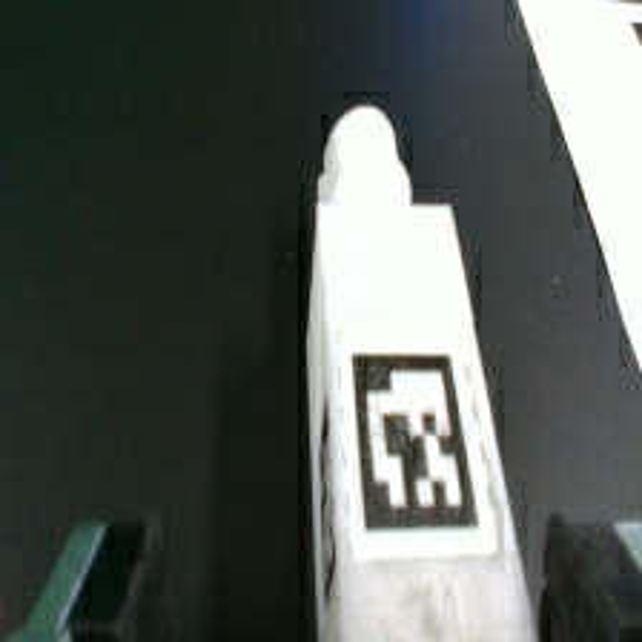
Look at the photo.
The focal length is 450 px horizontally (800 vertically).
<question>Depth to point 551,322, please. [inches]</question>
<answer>I'd estimate 5.3 in.</answer>
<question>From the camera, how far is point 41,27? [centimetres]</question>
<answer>Its depth is about 15.7 cm.</answer>
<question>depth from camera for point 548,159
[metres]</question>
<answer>Roughly 0.162 m from the viewpoint.</answer>
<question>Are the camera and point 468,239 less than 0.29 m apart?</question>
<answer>Yes</answer>
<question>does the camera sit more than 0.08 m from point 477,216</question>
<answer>Yes</answer>
